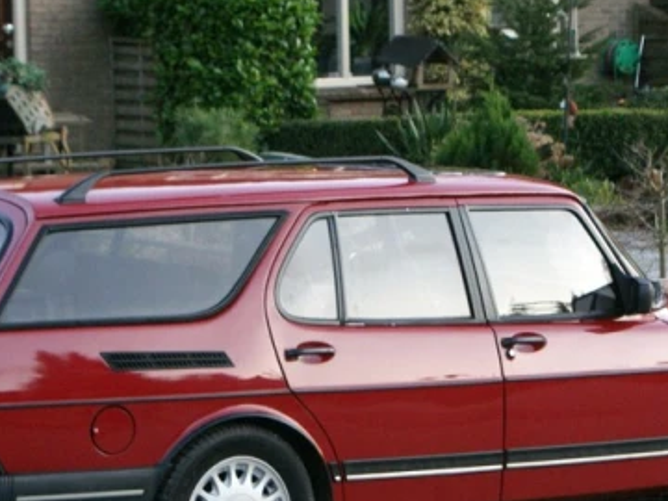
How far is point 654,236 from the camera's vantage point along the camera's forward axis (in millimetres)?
18771

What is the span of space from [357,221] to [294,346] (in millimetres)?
621

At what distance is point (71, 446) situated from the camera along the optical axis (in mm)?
7465

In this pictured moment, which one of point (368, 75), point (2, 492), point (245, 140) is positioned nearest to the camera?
point (2, 492)

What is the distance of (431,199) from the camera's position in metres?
8.46

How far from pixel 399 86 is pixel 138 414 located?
1605 cm

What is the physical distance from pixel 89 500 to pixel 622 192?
14272 mm

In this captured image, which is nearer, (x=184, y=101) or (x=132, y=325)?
(x=132, y=325)

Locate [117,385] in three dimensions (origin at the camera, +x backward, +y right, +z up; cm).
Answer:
(-754, -74, -46)

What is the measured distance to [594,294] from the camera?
8648 millimetres

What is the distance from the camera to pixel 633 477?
8.61 m

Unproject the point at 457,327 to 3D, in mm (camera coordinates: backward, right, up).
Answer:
(-8293, 465, -290)

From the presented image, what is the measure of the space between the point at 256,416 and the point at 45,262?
911 mm

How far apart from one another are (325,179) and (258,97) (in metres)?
13.2

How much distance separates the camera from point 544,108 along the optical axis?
23.5 meters

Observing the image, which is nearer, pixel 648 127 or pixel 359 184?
pixel 359 184

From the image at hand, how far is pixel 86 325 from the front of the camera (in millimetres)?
7597

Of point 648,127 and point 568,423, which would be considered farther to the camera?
point 648,127

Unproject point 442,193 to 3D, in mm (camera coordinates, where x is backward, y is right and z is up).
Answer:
(-8508, 419, 218)

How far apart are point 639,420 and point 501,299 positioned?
735 mm

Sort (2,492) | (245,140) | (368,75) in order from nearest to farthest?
(2,492)
(245,140)
(368,75)

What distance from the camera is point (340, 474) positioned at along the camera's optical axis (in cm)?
797

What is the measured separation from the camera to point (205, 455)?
25.1 feet
